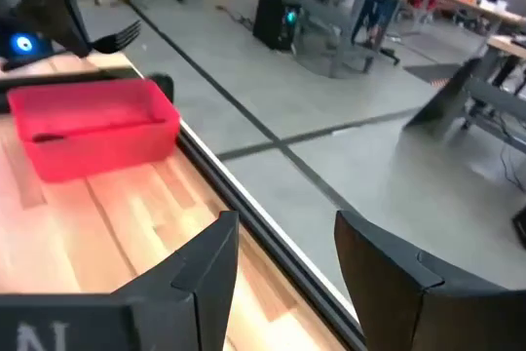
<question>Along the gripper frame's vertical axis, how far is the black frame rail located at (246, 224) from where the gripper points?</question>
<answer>down 14.4 cm</answer>
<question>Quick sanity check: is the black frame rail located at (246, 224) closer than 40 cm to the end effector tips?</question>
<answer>yep</answer>
